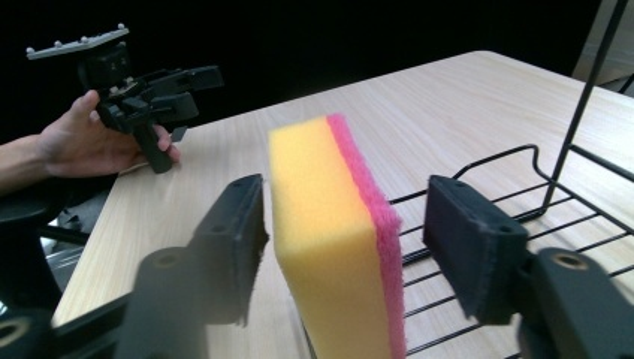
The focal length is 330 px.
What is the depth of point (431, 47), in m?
0.866
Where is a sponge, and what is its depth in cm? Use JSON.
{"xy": [335, 219], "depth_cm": 6.6}
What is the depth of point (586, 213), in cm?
24.0
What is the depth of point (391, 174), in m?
0.320
